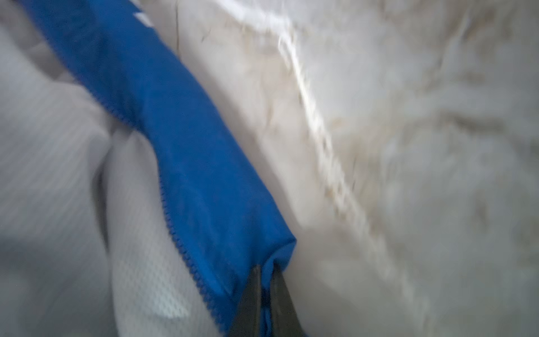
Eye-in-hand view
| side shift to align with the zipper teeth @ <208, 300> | 2.8 cm left |
